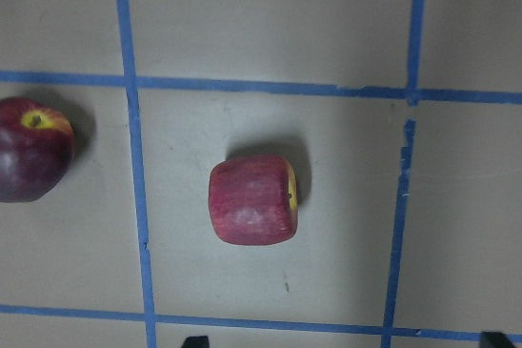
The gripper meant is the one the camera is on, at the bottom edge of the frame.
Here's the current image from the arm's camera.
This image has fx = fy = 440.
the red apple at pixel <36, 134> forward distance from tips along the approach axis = 0.192 m
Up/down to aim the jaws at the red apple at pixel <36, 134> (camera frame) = up
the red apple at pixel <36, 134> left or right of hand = left
